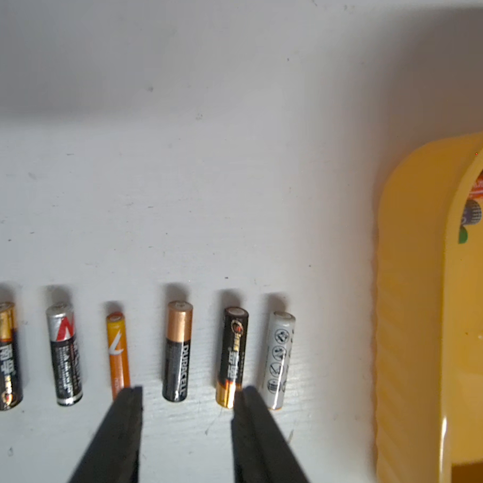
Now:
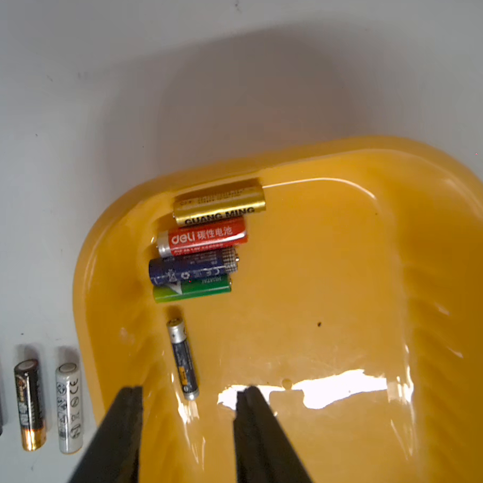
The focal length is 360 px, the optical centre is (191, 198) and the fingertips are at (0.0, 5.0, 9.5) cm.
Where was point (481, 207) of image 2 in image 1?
out of view
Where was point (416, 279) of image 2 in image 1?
out of view
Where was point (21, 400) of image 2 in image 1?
[232, 350]
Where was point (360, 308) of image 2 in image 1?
out of view
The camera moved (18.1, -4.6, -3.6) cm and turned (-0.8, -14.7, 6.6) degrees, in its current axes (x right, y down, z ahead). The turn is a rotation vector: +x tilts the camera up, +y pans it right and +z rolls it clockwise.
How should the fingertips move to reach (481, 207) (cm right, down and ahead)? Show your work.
Match in image 1: out of view, so can't triangulate
Depth by eye ≈ 12.5 cm
Right of the camera = (x - centre x) · depth / focal length = (481 - 191) · 12.5 / 360 = 10.1 cm
Down from the camera = (y - centre y) · depth / focal length = (207 - 198) · 12.5 / 360 = 0.3 cm
Offset = (right, down, depth) - fingertips = (10.1, 0.3, 12.5) - (0.0, 5.0, 9.5) = (10.1, -4.7, 3.0) cm
Would the fingertips close on that exact spot? no
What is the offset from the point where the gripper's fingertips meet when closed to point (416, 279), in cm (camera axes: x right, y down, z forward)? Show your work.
Match in image 1: out of view, so can't triangulate
Depth by eye ≈ 18.1 cm
Right of the camera ≈ 11.3 cm
Down from the camera ≈ 3.8 cm
Offset = (right, down, depth) - fingertips = (11.3, 3.8, 18.1) - (0.0, 5.0, 9.5) = (11.3, -1.2, 8.6) cm
Would the fingertips close on that exact spot? no
